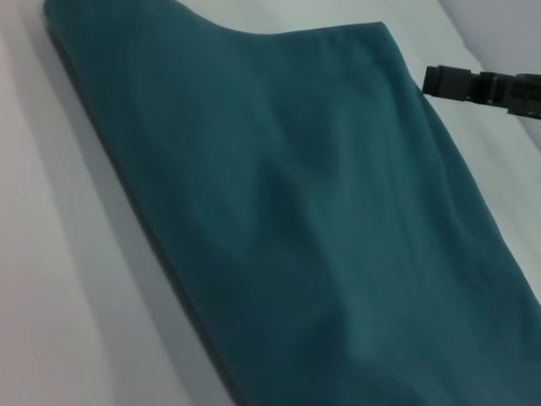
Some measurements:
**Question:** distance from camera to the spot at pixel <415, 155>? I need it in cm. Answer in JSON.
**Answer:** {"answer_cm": 44.8}

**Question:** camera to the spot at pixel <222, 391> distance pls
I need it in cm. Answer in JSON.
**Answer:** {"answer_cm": 21.5}

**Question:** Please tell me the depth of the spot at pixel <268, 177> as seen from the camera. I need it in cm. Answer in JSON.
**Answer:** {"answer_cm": 29.8}

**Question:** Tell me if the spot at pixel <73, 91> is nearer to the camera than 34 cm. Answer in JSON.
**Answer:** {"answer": true}

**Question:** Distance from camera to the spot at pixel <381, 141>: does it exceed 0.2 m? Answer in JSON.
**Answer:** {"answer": true}

